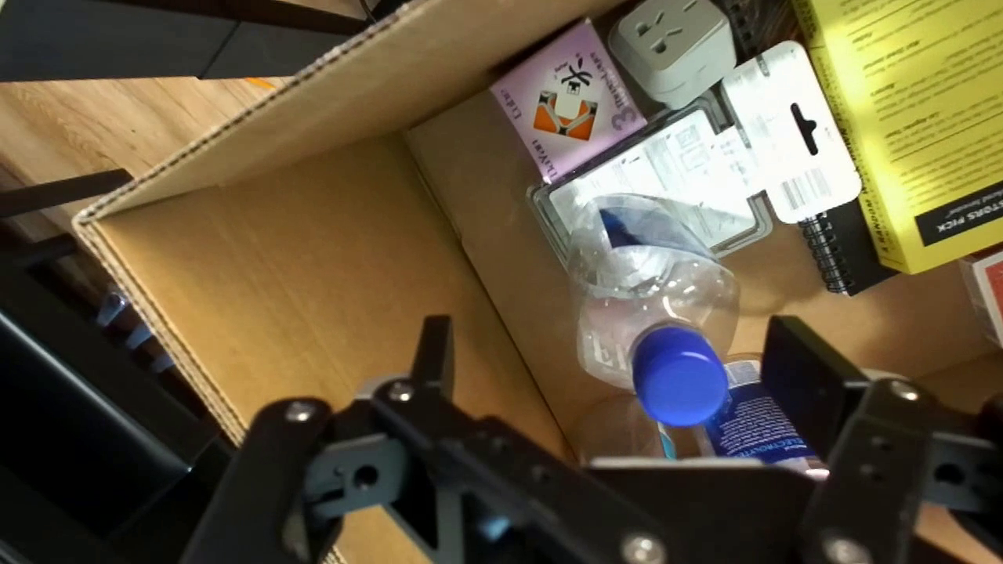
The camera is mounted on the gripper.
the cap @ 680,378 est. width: 2.9 centimeters
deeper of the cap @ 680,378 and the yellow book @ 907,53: the yellow book
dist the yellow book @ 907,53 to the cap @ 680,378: 23.9 centimeters
